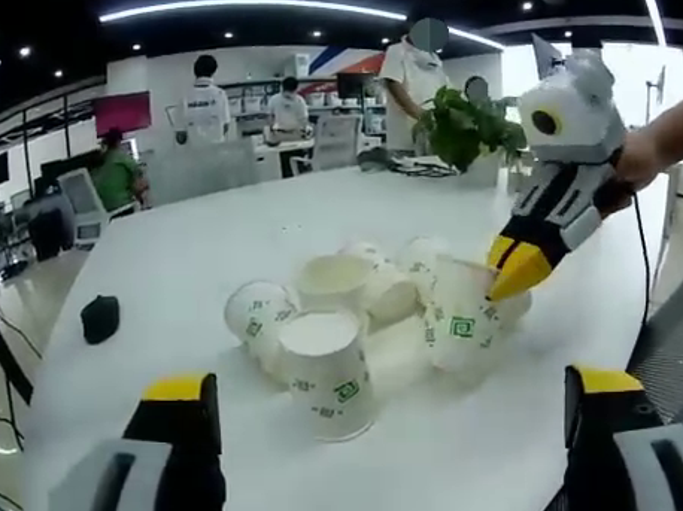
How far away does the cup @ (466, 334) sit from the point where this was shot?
21.1 centimetres
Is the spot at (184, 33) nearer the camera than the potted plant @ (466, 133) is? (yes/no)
No
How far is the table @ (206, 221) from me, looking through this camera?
76.7 centimetres
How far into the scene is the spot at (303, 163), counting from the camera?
262.9 centimetres
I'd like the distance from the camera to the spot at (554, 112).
16.7 centimetres
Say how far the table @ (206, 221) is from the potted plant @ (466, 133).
73.4 centimetres
